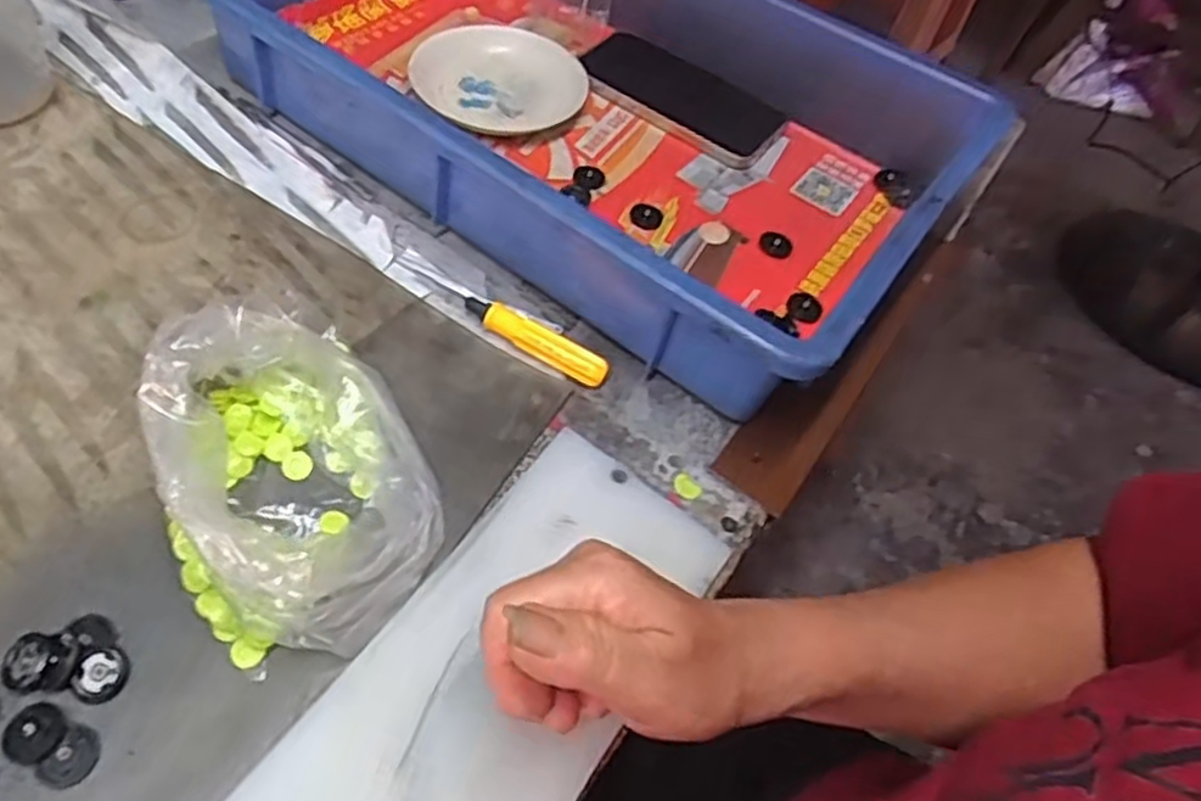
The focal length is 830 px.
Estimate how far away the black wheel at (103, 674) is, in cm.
30.9
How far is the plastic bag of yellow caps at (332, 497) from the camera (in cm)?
34.6
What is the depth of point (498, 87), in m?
0.567
